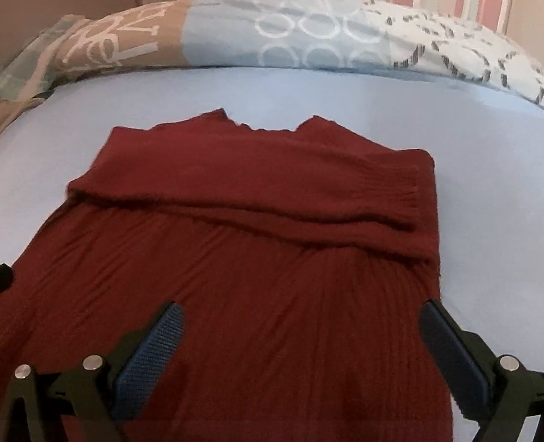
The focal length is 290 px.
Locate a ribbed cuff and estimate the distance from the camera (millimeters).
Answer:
(411,199), 245 millimeters

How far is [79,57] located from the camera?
66.0 cm

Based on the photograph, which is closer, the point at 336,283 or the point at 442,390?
the point at 442,390

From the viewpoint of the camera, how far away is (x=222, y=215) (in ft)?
0.836

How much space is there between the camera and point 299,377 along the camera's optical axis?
0.158 m

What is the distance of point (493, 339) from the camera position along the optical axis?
16.7 centimetres

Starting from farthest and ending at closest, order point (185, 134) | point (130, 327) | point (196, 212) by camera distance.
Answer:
point (185, 134), point (196, 212), point (130, 327)

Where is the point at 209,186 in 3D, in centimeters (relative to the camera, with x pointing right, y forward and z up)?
(-6.0, 27.1, 3.3)

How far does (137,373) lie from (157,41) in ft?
2.529

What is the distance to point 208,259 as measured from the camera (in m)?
0.230

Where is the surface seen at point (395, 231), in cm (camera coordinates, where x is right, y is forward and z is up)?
(10.6, 23.3, -0.9)

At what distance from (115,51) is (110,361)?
0.862 m

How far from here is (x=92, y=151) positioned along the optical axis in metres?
0.385

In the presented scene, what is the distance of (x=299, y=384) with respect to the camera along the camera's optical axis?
15.5 cm

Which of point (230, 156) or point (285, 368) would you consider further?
point (230, 156)

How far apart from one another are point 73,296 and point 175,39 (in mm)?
647

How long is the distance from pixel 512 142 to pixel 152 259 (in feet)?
1.902

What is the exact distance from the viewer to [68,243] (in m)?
0.241
